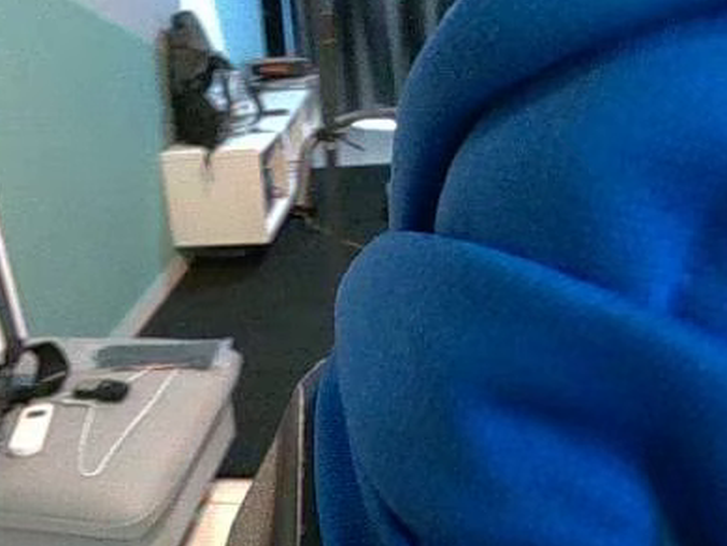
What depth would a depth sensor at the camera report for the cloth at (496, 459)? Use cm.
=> 5.8 centimeters
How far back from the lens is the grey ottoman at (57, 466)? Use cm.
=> 102.2 centimeters
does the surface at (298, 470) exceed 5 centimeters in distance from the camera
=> yes
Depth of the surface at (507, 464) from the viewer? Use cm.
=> 5.8 centimeters
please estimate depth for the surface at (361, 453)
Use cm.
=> 6.5 centimeters
